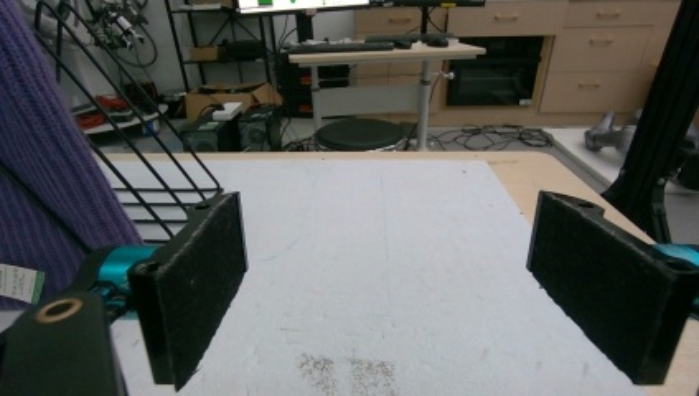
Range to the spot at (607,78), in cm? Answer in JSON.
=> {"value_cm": 238.4}
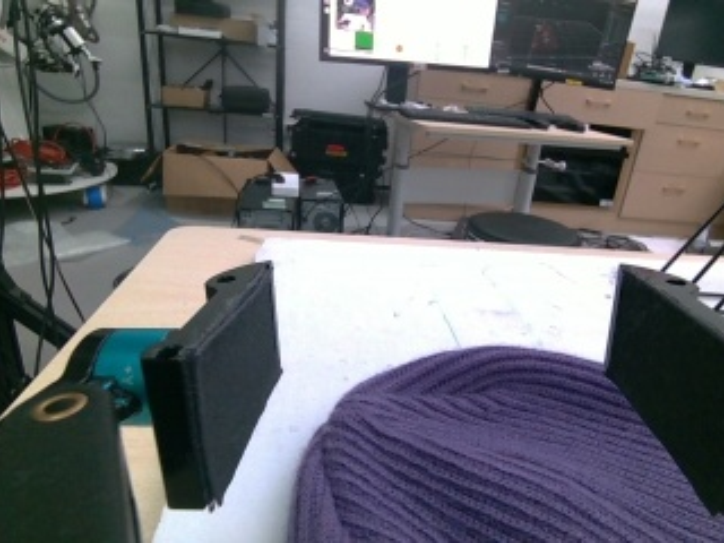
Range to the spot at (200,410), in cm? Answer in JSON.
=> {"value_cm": 7.0}
